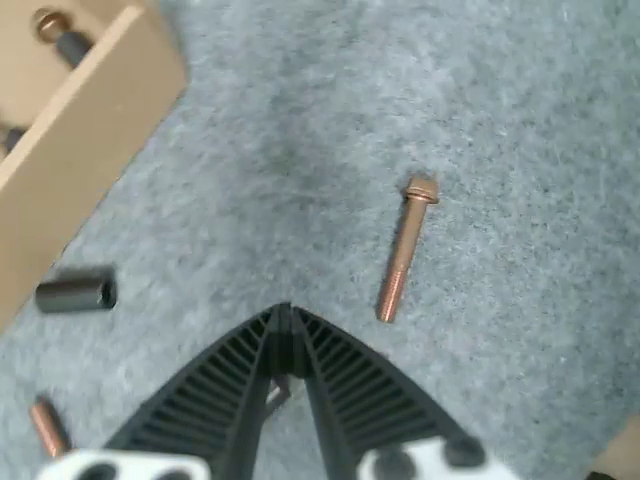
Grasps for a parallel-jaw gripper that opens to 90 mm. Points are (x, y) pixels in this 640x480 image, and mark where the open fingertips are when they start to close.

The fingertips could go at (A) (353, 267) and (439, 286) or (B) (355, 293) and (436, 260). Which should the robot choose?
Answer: A

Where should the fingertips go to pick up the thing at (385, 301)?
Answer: [[384, 219], [437, 230]]

